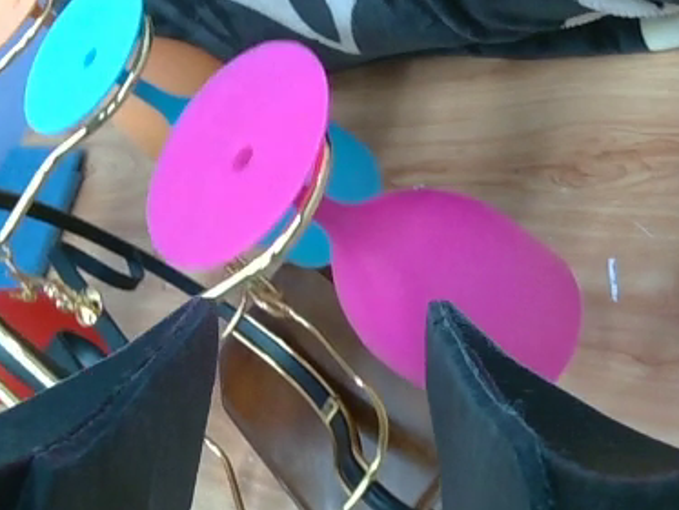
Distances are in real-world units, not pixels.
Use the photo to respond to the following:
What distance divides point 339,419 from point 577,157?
0.23 meters

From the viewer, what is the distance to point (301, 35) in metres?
0.46

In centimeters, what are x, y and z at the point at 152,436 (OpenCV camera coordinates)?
(-2.7, 2.6, 10.2)

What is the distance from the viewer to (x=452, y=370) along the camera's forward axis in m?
0.11

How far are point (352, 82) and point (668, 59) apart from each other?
246 millimetres

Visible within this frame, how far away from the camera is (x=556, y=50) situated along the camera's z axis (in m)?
0.47

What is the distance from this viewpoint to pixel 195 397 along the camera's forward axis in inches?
5.12

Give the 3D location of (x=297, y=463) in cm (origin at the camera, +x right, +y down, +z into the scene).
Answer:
(-2.8, 13.9, 48.1)

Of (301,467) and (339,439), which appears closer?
(339,439)

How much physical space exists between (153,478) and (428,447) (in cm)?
35.8

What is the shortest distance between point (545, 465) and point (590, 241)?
1.260 feet

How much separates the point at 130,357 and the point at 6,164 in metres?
0.87

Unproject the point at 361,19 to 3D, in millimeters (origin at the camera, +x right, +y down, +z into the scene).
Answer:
(13, -144, 425)

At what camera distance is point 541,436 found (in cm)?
8.0

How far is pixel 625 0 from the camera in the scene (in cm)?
37.6

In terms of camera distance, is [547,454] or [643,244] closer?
[547,454]

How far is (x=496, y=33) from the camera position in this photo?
0.43 m

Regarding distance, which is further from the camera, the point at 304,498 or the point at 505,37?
the point at 304,498

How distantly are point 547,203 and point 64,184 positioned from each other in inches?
20.46

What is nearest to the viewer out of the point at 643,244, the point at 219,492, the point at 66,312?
the point at 66,312

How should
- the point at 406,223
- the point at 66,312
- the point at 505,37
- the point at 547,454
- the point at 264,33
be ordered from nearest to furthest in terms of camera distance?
1. the point at 547,454
2. the point at 406,223
3. the point at 66,312
4. the point at 505,37
5. the point at 264,33

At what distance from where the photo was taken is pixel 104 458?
0.270 feet

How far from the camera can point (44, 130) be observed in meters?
0.28
